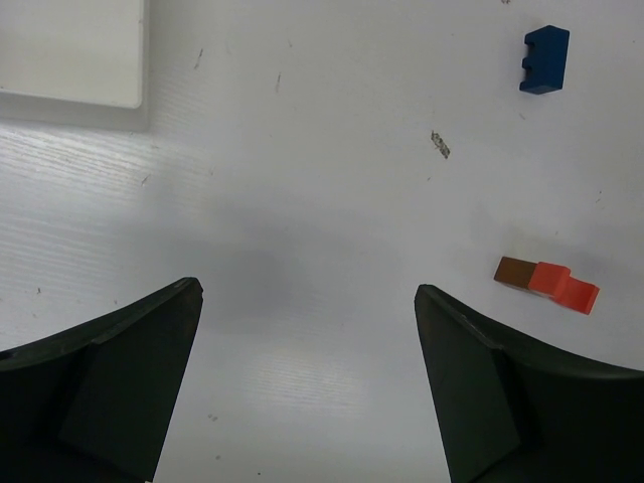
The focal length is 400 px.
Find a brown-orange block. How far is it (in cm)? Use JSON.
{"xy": [515, 273], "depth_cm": 42.5}
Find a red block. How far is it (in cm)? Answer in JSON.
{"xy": [561, 286], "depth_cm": 36.6}
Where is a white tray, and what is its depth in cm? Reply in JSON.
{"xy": [70, 50], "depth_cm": 27.2}
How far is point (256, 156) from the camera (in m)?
0.331
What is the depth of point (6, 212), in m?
0.271
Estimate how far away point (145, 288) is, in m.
0.313
